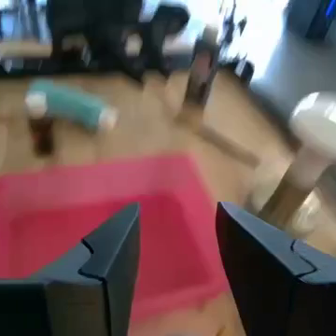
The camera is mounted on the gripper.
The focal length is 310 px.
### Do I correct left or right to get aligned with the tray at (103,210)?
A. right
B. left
B.

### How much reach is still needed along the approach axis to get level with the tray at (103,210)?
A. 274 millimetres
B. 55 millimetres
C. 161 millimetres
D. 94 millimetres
A.

